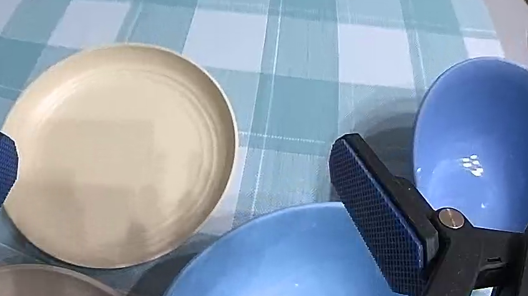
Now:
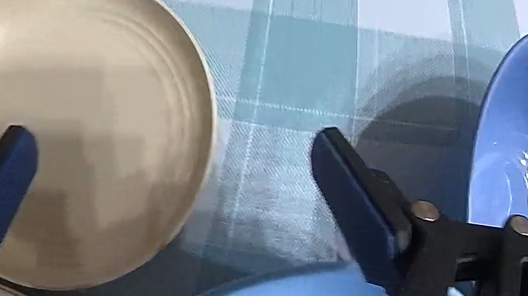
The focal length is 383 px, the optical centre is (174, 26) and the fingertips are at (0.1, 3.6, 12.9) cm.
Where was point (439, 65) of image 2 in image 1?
[402, 105]
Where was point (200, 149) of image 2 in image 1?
[225, 167]
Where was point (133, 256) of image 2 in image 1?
[165, 243]
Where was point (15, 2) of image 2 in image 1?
[79, 63]
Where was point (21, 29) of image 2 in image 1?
[85, 84]
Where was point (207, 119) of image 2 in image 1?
[231, 146]
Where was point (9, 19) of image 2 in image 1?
[74, 76]
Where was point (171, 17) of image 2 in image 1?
[205, 76]
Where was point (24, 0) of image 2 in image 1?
[87, 62]
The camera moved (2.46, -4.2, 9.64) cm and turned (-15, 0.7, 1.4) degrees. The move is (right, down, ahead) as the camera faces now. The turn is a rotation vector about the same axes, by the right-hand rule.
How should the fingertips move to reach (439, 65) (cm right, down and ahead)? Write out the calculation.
In image 1: (402, 105)
Lens distortion: too large to triangulate
Depth ≈ 23.0 cm
Right of the camera ≈ 19.4 cm
Down from the camera ≈ 2.8 cm
From the fingertips = (right, down, depth) − fingertips = (19.4, 2.8, 23.0) − (0.1, 3.6, 12.9) = (19.3, -0.8, 10.1) cm
Between the fingers? no
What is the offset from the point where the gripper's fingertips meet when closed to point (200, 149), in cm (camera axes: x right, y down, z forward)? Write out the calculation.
In image 1: (225, 167)
Lens distortion: small
Corrected for the turn = (225, 167) rotated by (15, -0.7, -1.4) degrees = (219, 60)
Parallax in y = 60 − 149 = -89 px
Pixels from centre = 60 − 26 = 34 px
Depth = (focal length × move down − pixels from centre × move ahead) ÷ parallax = (383 × (-4.2) − 34 × 9.64) ÷ (-89) = (-1608.6 − 327.76) ÷ (-89) = -1936.36 ÷ (-89) = 21.8 cm
Right of the camera ≈ 1.6 cm
Down from the camera ≈ 7.3 cm
From the fingertips = (right, down, depth) − fingertips = (1.6, 7.3, 21.8) − (0.1, 3.6, 12.9) = (1.5, 3.7, 8.9) cm
Between the fingers? no
